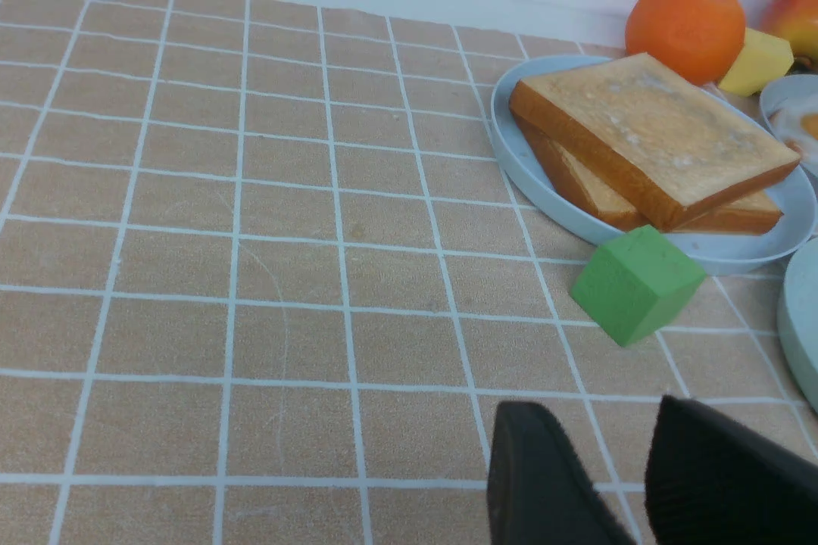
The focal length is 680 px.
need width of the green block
47 millimetres
